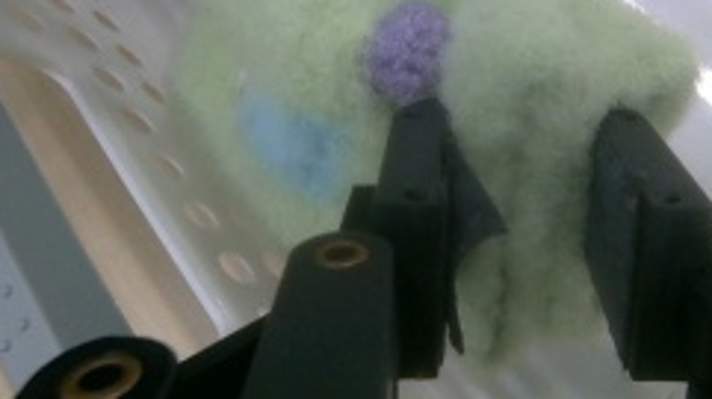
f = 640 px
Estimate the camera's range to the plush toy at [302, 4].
That's 9.5 centimeters.
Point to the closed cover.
I can't spot any closed cover.
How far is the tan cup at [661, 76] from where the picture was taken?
The camera can't see the tan cup from here.
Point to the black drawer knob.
This photo doesn't show any black drawer knob.
